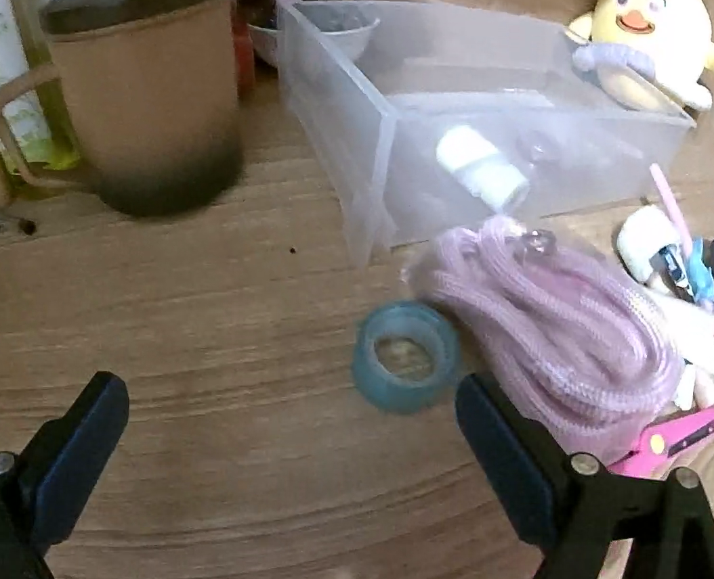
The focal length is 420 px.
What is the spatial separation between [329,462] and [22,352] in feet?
0.455

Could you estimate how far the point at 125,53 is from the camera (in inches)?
4.66

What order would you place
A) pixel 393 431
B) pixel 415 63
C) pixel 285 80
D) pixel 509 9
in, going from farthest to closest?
pixel 509 9, pixel 415 63, pixel 285 80, pixel 393 431

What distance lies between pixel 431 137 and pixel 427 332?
72mm

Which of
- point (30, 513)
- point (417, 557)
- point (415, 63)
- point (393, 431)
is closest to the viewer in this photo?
point (30, 513)

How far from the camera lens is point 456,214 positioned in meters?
0.192

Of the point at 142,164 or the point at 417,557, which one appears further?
the point at 142,164

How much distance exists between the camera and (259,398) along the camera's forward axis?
0.146m

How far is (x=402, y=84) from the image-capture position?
0.291 m

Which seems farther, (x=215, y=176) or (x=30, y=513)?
(x=215, y=176)

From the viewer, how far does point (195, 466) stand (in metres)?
0.127

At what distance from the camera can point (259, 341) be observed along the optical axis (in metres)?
0.160

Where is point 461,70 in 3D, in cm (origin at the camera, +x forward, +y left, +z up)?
(29.7, -9.1, 17.3)

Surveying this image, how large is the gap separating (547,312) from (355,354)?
73 millimetres

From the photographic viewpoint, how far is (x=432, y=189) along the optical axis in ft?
0.552

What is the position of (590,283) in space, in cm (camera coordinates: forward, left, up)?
(15.4, -9.7, 0.1)

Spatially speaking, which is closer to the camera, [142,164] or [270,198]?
[142,164]

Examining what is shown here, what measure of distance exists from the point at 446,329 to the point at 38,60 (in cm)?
22.8

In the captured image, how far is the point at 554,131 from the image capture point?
164 mm

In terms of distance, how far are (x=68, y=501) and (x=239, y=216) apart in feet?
0.532

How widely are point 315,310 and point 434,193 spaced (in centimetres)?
7.0

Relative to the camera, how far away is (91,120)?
0.457 feet

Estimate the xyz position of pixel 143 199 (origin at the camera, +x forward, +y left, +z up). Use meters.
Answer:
(0.177, 0.102, 0.043)
